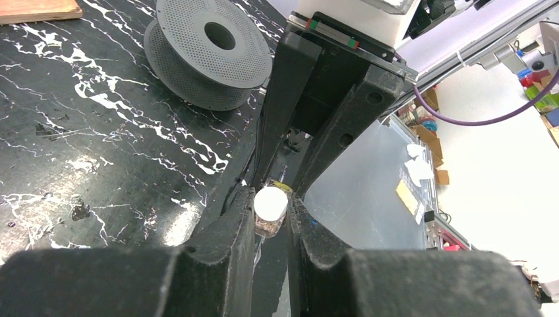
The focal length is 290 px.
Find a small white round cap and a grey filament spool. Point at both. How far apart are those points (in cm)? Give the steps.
Small white round cap: at (270, 198), depth ≈ 12.8 cm
Grey filament spool: at (204, 42), depth ≈ 41.8 cm
Offset in the image plane ≈ 21.6 cm
Depth offset = 41.8 - 12.8 = 29.0 cm
Distance = √(offset in the image plane² + depth offset²) = √(21.6² + 29.0²) = 36.2 cm
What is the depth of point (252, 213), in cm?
11.3
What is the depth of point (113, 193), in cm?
32.2
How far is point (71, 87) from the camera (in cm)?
34.2
